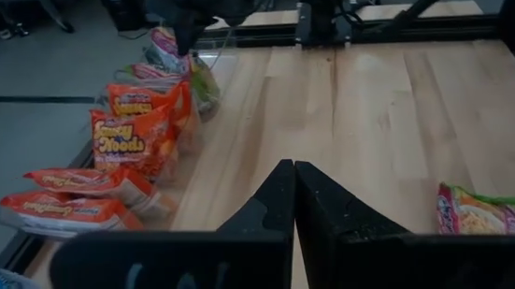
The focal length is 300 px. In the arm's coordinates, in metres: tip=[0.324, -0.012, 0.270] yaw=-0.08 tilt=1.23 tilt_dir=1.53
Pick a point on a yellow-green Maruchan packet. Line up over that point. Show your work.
Yellow-green Maruchan packet: at (472, 213)
Where the gripper would land: below the picture
Gap right in the picture: about 0.192 m
Gap up in the picture: about 0.128 m
Picture right, in the arm's axes = (cos(yaw), sin(yaw)) = (cos(-0.08), sin(-0.08)) = (0.997, -0.080)
Picture up, in the arm's axes = (-sin(yaw), cos(yaw)) = (0.080, 0.997)
Move = gap right * picture right + gap up * picture up = 0.192 * (0.997, -0.080) + 0.128 * (0.080, 0.997) = (0.202, 0.112) m
Goal = tip + move = (0.324, -0.012) + (0.202, 0.112) = (0.526, 0.100) m
Length of the move = sqrt(0.202^2 + 0.112^2) = 0.231 m
Already lined up (within 0.02 m)? 0.231 >= 0.02, so no
